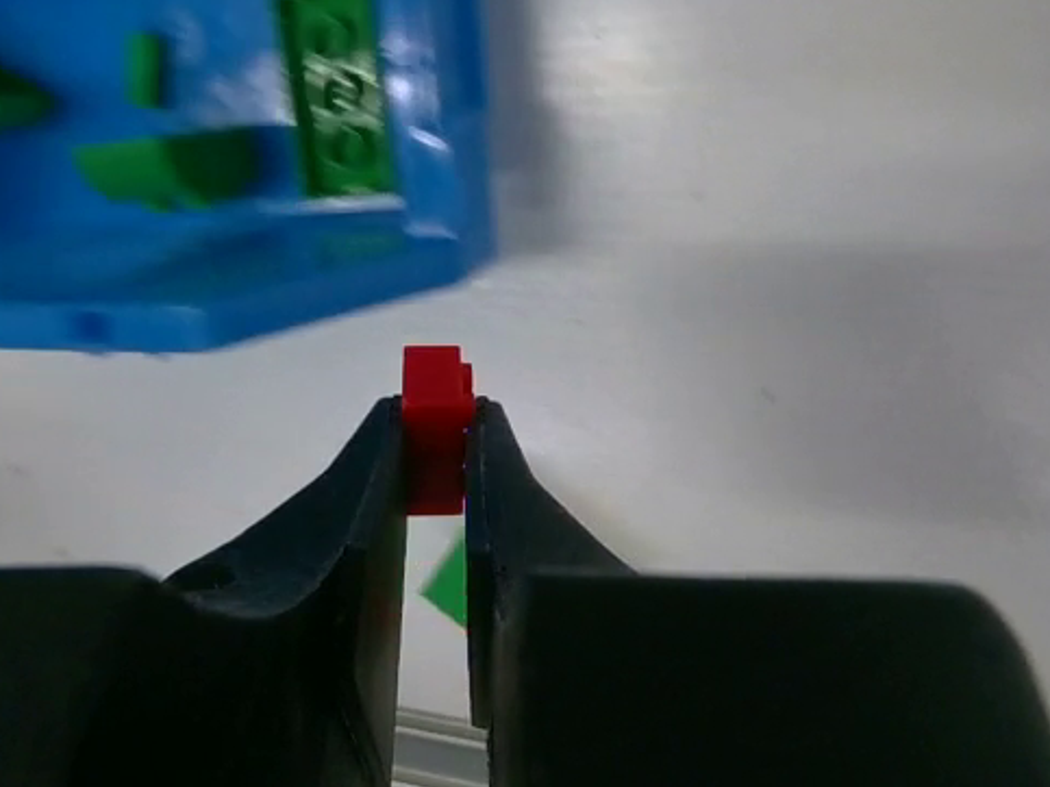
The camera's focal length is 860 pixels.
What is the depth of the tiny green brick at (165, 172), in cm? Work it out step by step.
Physical size ≈ 5.3 cm
Opposite edges: (88, 181), (258, 163)
Apparent size = sqrt((258 - 88)^2 + (181 - 163)^2) = 171 px
Distance from the camera = focal length * physical size / apparent size = 860 * 5.3 / 171 = 26.7 cm
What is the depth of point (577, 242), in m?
0.256
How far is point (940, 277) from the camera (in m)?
0.225
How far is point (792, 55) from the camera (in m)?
0.224
